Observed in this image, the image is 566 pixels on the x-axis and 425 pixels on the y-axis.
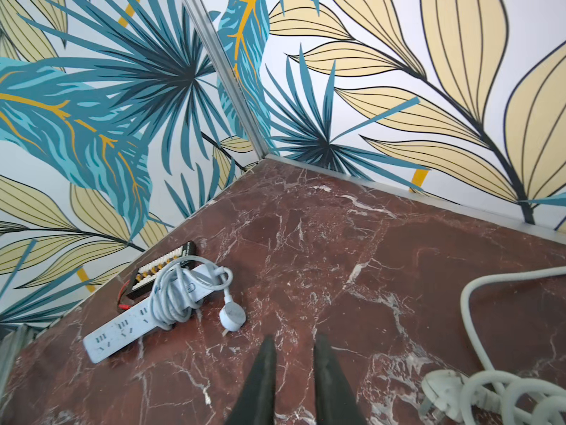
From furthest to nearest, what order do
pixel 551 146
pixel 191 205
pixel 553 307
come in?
pixel 191 205
pixel 551 146
pixel 553 307

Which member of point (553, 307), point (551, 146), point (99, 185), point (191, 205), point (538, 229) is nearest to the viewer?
point (553, 307)

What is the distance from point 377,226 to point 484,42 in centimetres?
24.6

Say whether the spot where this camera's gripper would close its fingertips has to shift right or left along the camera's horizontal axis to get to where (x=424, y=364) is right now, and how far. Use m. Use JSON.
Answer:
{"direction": "right", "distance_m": 0.140}

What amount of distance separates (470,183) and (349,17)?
290 mm

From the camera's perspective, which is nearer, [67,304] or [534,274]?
[534,274]

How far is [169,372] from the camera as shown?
1.151 feet

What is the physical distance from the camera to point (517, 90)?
0.808ft

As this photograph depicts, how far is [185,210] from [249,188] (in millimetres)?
231

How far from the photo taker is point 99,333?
39.6 centimetres

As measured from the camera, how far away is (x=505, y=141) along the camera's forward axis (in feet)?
0.92

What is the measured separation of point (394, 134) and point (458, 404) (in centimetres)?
34.0

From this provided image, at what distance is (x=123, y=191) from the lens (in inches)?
24.69

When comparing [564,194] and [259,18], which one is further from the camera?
[259,18]

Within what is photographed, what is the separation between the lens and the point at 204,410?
29.5cm

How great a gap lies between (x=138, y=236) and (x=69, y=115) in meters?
0.30

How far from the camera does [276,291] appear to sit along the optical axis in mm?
375

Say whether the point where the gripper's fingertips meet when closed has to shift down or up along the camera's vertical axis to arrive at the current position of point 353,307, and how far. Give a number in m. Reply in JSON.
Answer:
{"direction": "down", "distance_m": 0.066}

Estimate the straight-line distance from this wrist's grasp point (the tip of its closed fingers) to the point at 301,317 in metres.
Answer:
0.25

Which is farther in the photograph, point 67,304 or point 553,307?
point 67,304

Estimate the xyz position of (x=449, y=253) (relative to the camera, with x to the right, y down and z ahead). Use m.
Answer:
(0.221, 0.050, 0.307)

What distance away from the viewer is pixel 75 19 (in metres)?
0.49

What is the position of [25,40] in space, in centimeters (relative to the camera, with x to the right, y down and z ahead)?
(-48.5, -30.2, 46.6)

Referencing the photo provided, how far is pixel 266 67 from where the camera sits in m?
0.55

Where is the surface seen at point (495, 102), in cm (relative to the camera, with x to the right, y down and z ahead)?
(25.0, -12.1, 26.7)

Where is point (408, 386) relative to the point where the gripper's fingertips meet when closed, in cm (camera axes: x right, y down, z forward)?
(12.0, 11.1, 13.7)

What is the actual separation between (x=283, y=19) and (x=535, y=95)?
1.286 feet
